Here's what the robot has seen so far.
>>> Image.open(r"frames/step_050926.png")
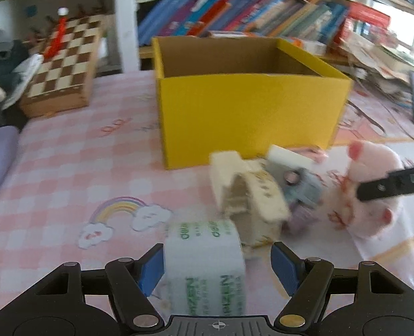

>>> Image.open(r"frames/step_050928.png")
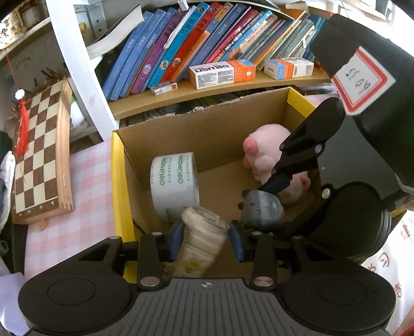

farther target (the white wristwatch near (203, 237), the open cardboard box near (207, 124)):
the open cardboard box
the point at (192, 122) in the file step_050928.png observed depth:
0.219 m
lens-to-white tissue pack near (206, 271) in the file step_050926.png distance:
0.114 m
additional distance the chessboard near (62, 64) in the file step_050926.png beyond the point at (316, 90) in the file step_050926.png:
0.153 m
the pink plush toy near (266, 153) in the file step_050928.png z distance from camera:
0.224 m
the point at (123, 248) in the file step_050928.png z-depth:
0.089 m
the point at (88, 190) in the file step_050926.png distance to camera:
0.277 m
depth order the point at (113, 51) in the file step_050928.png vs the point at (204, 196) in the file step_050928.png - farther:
the point at (113, 51) in the file step_050928.png
